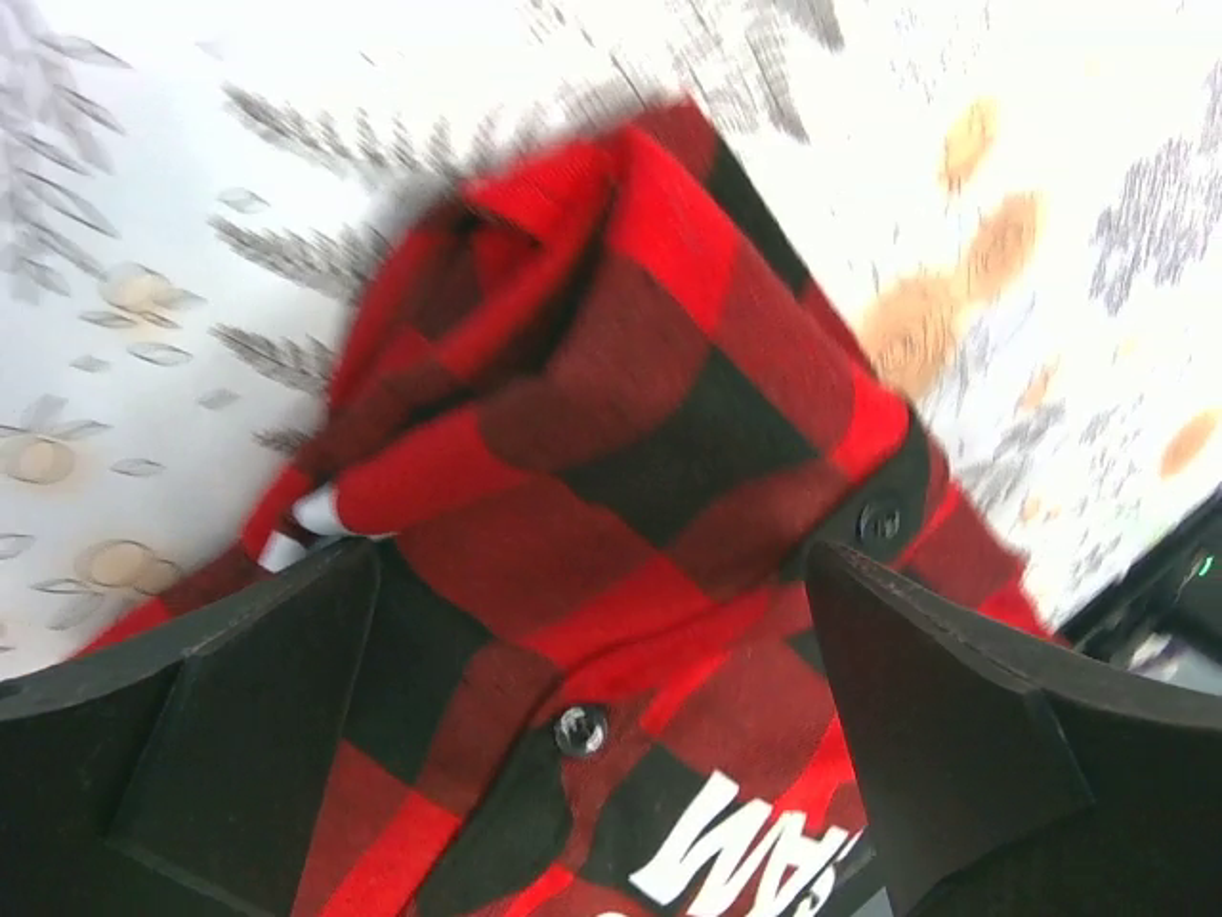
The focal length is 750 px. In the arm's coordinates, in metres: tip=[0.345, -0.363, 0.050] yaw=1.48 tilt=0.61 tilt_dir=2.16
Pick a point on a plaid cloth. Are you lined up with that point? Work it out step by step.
Plaid cloth: at (604, 402)
Where the gripper would land, going straight down: (589, 556)
Gap right in the picture ≈ -0.005 m
Gap up in the picture ≈ 0.041 m
Picture right, in the arm's axes = (cos(yaw), sin(yaw)) = (cos(1.48), sin(1.48)) = (0.091, 0.996)
Picture up, in the arm's axes = (-sin(yaw), cos(yaw)) = (-0.996, 0.091)
Move = gap right × picture right + gap up × picture up = -0.005 × (0.091, 0.996) + 0.041 × (-0.996, 0.091) = (-0.041, -0.001) m
Goal = tip + move = (0.345, -0.363) + (-0.041, -0.001) = (0.304, -0.364) m
Distance to move = √((-0.041)² + (-0.001)²) = 0.041 m
Lined up (within 0.02 m)? 0.041 ≥ 0.02, so no
